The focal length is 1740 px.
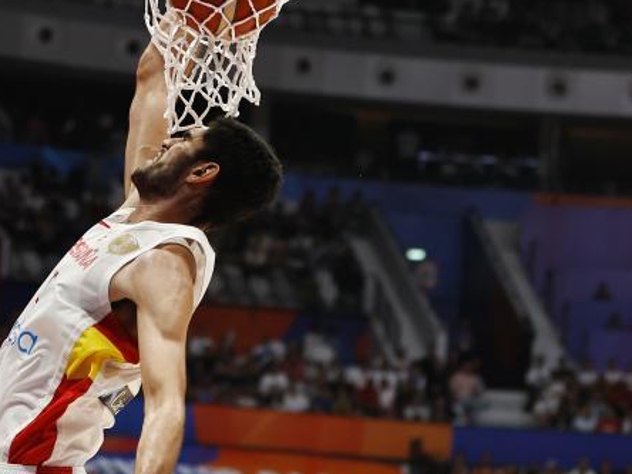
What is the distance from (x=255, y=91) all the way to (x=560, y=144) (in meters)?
30.1

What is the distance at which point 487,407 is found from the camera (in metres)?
29.9

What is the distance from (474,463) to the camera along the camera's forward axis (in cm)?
2687

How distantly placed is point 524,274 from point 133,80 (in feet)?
26.6

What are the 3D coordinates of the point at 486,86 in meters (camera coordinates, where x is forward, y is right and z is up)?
(32.80, 3.19, 2.84)

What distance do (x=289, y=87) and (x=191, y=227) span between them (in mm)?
27646

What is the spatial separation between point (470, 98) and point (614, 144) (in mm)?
4765

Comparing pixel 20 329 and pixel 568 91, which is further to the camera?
pixel 568 91

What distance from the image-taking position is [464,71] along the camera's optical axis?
1291 inches

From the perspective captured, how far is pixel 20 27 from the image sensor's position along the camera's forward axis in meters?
30.7

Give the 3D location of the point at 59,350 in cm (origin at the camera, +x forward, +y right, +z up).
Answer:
(447, -66, -29)

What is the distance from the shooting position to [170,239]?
4499mm

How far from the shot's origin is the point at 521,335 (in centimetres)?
3144

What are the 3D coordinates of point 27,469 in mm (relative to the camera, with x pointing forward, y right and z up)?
(4436, -739, -595)

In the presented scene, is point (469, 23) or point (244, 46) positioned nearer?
point (244, 46)

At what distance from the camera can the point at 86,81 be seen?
33.6 metres

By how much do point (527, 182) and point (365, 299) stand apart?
4.65m

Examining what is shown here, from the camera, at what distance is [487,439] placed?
2694cm

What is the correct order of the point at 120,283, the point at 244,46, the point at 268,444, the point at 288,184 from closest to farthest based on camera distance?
the point at 120,283 < the point at 244,46 < the point at 268,444 < the point at 288,184

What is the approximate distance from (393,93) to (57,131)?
6.37 metres

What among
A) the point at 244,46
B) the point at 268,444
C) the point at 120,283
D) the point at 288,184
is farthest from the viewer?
the point at 288,184

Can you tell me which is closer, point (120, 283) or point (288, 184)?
point (120, 283)

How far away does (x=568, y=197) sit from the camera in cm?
3315
